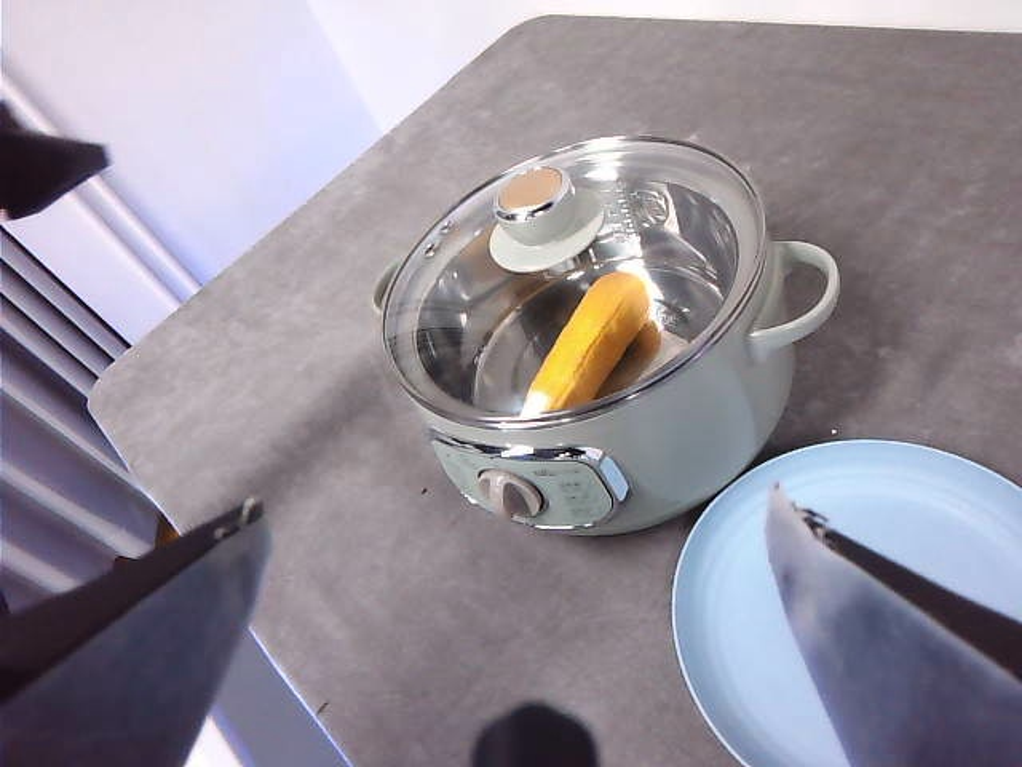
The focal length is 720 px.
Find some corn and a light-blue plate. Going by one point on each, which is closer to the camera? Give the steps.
Corn: pixel (612, 312), depth ≈ 46.2 cm
Light-blue plate: pixel (923, 507), depth ≈ 39.8 cm
Compare the depths: 39.8 < 46.2
Closer: light-blue plate
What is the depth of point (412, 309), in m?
0.471
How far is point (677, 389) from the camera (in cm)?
36.3
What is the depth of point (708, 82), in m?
0.759
